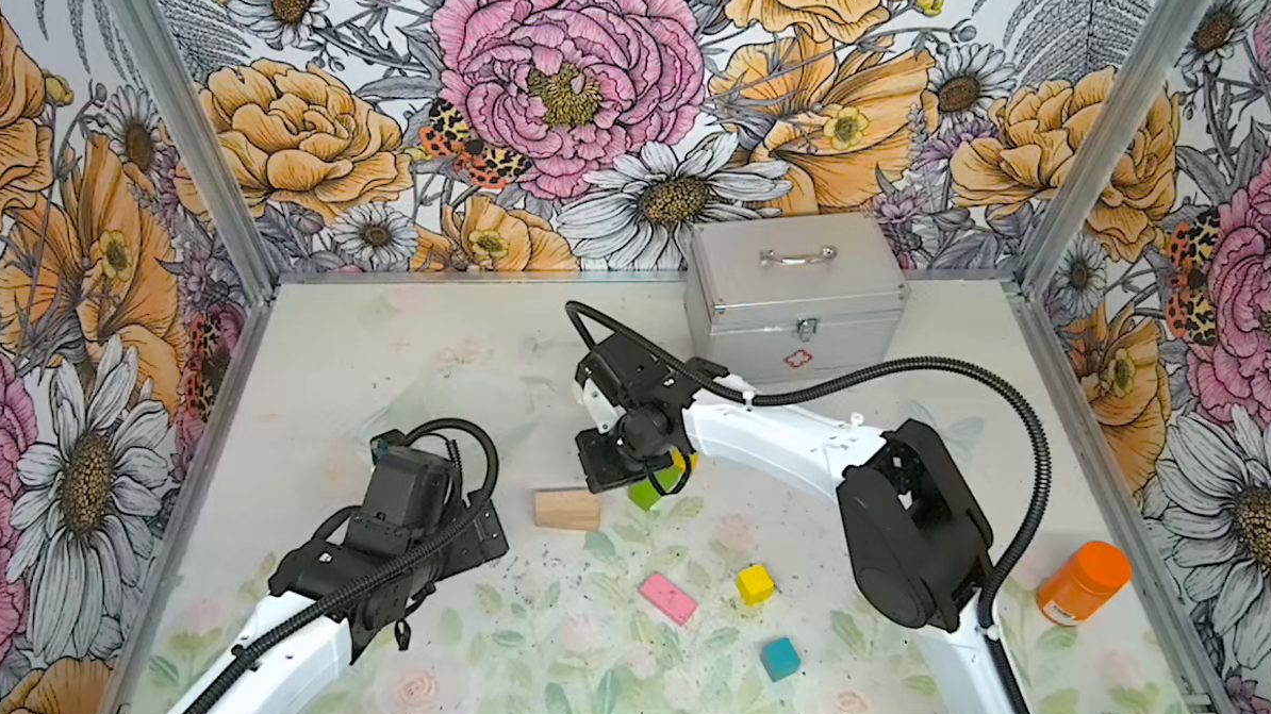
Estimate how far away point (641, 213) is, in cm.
119.1
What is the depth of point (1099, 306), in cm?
112.0
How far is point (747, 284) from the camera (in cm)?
102.1
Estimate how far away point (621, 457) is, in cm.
85.9
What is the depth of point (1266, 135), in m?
0.834
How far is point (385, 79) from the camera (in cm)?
102.2
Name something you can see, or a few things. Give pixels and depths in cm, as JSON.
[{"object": "pink rectangular block", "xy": [678, 605], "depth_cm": 90.6}, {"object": "natural wood block", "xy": [549, 508], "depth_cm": 94.9}, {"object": "teal cube", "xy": [780, 657], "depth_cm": 86.8}, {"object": "orange cup", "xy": [1083, 584], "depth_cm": 83.1}]
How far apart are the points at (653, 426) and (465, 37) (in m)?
0.553
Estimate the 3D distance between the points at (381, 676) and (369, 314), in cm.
54.9
